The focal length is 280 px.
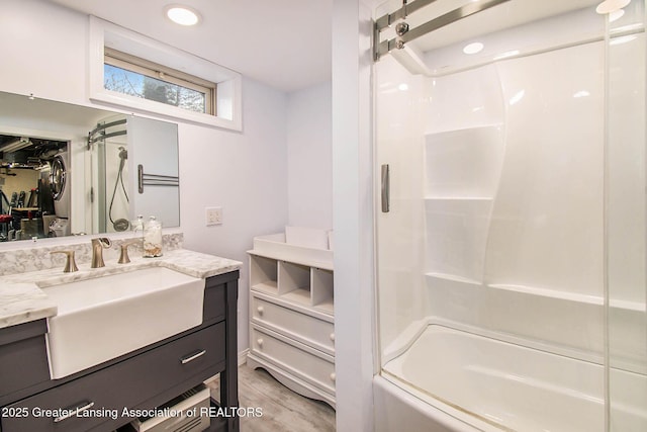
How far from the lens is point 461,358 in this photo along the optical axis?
156cm

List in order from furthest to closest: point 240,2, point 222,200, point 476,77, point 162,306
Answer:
1. point 222,200
2. point 476,77
3. point 240,2
4. point 162,306

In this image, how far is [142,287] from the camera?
1.32 metres

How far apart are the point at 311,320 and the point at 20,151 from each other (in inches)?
65.0

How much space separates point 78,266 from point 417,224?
1782 mm

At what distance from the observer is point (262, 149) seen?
7.54ft

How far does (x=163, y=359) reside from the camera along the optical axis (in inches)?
43.7

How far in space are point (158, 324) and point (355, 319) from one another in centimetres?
80

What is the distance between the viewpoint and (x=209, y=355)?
50.2 inches

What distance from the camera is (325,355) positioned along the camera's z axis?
1.65m

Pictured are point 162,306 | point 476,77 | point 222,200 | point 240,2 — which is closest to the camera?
point 162,306

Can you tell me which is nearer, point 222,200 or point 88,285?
point 88,285

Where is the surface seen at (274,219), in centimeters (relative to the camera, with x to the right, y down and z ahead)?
(-43, 3, 243)

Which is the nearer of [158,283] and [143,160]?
[158,283]

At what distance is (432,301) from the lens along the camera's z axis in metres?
1.75

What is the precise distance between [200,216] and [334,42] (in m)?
1.35

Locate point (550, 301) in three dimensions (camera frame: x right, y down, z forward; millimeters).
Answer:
(1138, 431, 1388)

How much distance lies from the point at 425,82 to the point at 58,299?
211 centimetres

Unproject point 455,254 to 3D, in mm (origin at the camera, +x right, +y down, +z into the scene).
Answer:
(799, 233, 1676)

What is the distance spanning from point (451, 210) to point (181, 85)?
202 cm

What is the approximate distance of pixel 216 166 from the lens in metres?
1.99

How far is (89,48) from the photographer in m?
1.38

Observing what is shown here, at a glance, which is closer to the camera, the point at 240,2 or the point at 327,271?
the point at 240,2
